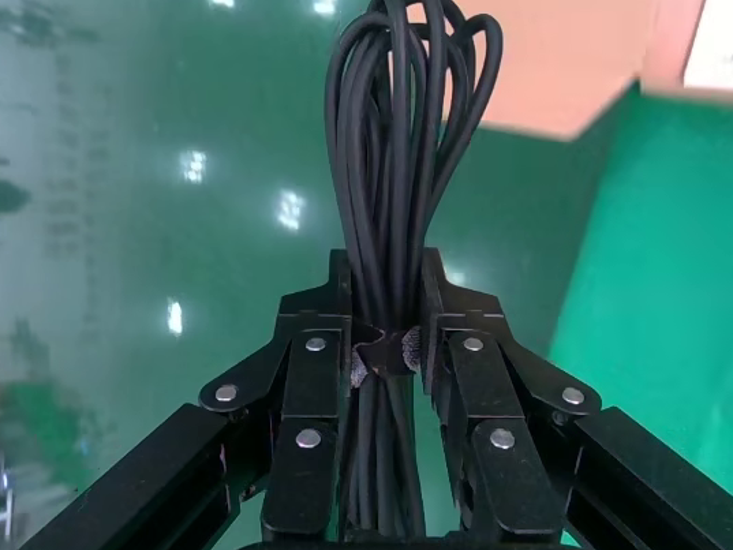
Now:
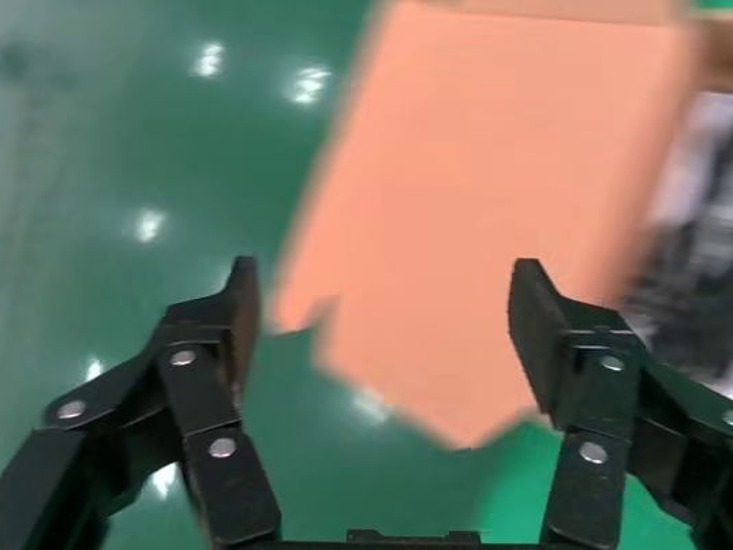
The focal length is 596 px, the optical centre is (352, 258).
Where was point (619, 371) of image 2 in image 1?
on the gripper
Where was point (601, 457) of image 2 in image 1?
on the gripper
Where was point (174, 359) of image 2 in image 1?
on the gripper
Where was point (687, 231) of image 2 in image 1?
out of view
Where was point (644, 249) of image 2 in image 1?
out of view
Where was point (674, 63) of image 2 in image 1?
out of view
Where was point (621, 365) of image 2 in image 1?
on the gripper
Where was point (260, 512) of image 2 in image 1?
on the gripper
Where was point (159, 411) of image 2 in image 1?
on the gripper
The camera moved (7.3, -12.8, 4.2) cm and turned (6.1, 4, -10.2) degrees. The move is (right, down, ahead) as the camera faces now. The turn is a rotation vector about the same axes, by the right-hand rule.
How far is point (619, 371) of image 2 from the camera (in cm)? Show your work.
Same point in image 1: it moves with the camera, so can't triangulate
Depth by eye ≈ 11.3 cm
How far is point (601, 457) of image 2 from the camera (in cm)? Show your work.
Same point in image 1: it moves with the camera, so can't triangulate
Depth by eye ≈ 9.0 cm
